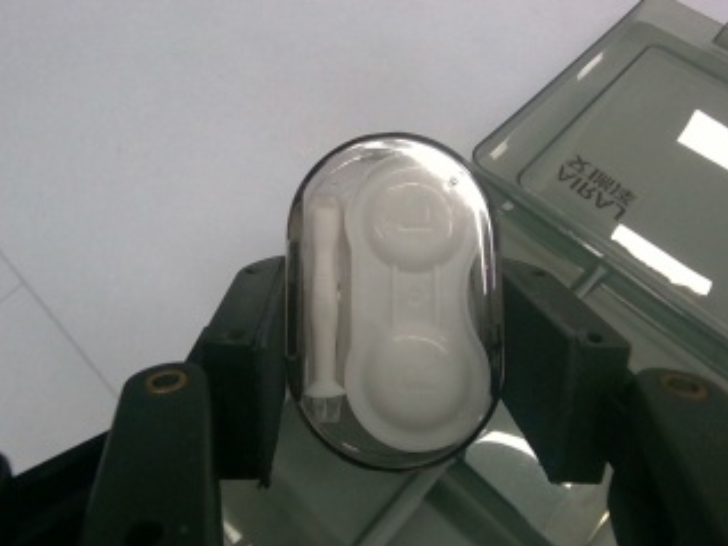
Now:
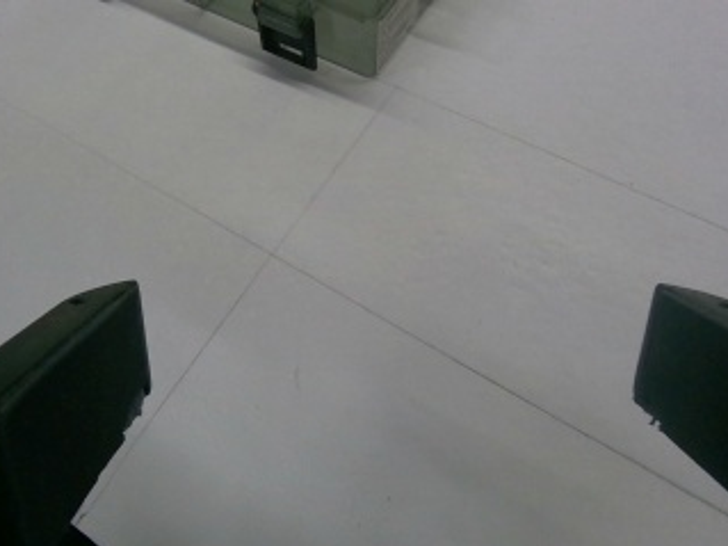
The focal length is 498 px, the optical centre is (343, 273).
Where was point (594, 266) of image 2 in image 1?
out of view
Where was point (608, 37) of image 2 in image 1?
out of view
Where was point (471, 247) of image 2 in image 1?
out of view
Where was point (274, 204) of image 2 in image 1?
out of view
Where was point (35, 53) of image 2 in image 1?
out of view
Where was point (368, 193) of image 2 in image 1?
out of view
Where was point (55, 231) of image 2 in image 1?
out of view
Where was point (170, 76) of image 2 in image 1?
out of view
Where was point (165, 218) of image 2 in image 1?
out of view
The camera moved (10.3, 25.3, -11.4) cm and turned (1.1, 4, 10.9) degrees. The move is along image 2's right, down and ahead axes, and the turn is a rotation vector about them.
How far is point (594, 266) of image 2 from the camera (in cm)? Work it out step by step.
Match in image 1: out of view, so can't triangulate
Depth ≈ 17.8 cm
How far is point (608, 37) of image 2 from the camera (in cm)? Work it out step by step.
Match in image 1: out of view, so can't triangulate
Depth ≈ 21.9 cm
